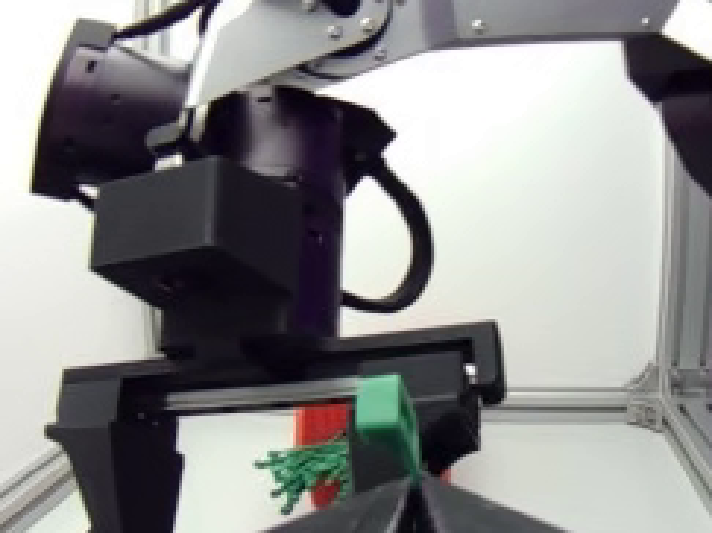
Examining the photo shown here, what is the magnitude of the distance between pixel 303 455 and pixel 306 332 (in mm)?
363

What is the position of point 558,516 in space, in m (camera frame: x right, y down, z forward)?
(0.192, 0.239, 0.583)

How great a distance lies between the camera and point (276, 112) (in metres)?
0.241

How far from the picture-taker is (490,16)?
0.279 m

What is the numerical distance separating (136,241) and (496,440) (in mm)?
689

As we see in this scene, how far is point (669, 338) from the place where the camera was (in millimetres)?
791

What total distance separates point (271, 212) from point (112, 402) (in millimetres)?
87

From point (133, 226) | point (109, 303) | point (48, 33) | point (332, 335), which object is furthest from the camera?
point (109, 303)

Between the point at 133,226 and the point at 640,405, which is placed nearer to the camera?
the point at 133,226

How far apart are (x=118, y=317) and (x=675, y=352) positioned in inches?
29.42

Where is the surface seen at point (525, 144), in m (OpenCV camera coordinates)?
(0.216, -0.159, 0.826)

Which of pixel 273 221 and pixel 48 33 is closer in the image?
pixel 273 221

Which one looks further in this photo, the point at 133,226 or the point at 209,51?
the point at 209,51

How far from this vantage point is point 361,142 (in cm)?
27.7

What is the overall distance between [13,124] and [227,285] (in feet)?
1.923

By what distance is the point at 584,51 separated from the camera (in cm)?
79.0

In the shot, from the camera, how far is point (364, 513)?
8.1 centimetres

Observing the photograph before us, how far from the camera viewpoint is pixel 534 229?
0.841 m

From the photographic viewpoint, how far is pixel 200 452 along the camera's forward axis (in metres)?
0.775

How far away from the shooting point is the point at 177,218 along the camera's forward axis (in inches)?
6.59

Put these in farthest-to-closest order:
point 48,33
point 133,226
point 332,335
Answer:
point 48,33 > point 332,335 > point 133,226

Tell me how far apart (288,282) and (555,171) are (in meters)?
0.696

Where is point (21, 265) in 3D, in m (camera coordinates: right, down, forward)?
(-0.367, -0.007, 0.666)
